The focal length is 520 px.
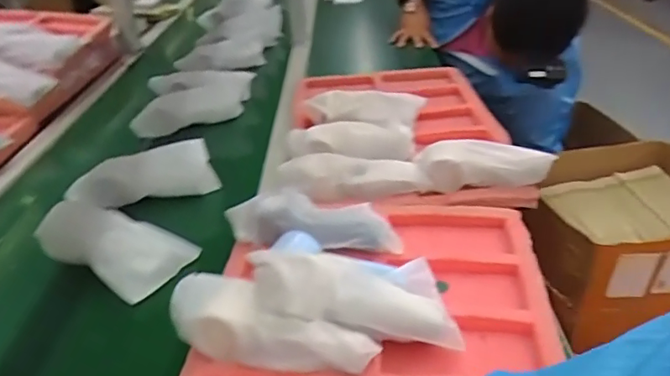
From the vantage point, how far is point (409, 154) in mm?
753

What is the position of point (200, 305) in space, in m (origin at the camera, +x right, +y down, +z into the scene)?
(-0.120, 0.104, 0.460)

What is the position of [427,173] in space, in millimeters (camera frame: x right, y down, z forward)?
(122, -19, 678)

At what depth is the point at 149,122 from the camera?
2.929ft

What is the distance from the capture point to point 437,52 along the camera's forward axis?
1236 mm

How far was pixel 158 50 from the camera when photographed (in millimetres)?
1368

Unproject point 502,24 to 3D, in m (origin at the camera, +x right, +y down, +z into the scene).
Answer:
(0.380, -0.371, 1.170)

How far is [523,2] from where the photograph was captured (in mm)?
1099

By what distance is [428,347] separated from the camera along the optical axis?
0.46 meters

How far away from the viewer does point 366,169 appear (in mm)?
682

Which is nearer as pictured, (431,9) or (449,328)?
(449,328)

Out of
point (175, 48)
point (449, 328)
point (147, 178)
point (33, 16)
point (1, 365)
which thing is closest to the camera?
point (449, 328)

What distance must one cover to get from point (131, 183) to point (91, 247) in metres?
0.14

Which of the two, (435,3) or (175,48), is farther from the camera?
(175,48)

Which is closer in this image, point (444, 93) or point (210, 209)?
point (210, 209)

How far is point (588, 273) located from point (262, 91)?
819 millimetres

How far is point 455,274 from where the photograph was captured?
21.88 inches

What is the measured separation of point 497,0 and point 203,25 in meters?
0.76

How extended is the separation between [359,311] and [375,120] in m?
0.44

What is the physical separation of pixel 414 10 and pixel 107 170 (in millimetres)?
848

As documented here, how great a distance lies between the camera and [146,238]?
60.8 centimetres

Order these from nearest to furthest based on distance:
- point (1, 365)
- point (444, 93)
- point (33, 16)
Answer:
point (1, 365), point (444, 93), point (33, 16)

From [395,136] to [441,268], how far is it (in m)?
0.25
